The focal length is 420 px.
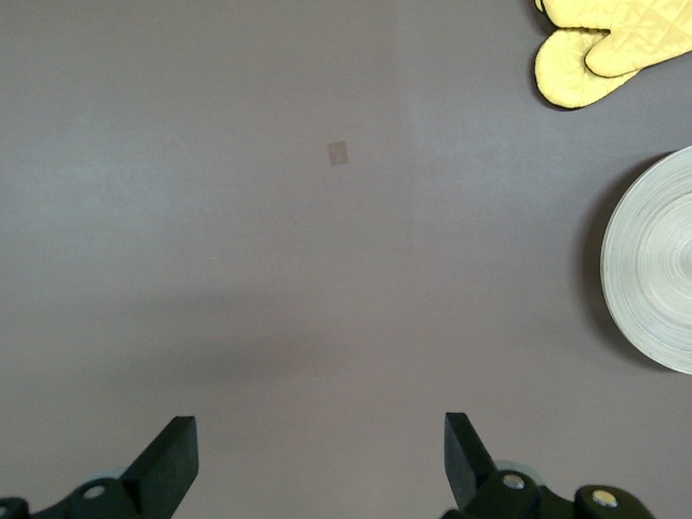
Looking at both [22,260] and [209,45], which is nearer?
[209,45]

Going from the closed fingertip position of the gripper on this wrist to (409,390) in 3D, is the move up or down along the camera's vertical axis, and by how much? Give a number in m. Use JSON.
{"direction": "down", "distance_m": 0.115}

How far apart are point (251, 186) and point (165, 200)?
0.393 ft

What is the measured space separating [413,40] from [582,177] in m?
0.28

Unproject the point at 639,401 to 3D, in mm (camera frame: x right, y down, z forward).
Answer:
(405, 192, 579)

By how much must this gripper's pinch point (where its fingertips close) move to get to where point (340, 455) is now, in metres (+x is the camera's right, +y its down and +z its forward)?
(-0.003, 0.214, 0.437)

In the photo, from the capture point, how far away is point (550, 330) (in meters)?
0.57

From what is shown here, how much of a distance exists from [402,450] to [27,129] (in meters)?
0.68

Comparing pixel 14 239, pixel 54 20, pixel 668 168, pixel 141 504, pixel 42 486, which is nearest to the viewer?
pixel 141 504

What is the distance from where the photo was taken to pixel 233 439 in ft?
1.98

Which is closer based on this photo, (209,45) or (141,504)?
(141,504)

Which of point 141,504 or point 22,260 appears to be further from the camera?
point 22,260

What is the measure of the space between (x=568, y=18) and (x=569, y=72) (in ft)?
0.20

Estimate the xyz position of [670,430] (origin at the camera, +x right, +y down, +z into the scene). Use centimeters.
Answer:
(45.0, 23.3, 58.2)

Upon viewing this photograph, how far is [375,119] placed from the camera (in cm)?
54.8

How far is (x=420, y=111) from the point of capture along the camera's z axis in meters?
0.55

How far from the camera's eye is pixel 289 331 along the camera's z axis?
1.908 feet

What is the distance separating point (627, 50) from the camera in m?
0.50

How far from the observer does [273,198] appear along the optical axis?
0.56 metres

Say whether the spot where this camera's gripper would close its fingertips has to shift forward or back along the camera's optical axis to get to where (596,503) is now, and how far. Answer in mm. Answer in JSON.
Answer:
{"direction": "back", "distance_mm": 71}

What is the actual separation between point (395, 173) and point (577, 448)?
1.525 feet

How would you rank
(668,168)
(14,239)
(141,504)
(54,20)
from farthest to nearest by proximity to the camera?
1. (14,239)
2. (54,20)
3. (668,168)
4. (141,504)

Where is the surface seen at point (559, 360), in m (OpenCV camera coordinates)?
(0.291, 0.133, 0.576)

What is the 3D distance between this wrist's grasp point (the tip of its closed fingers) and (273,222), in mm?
429

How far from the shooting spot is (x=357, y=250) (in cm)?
56.6

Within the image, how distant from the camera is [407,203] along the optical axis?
0.56 m

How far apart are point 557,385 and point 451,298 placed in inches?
7.65
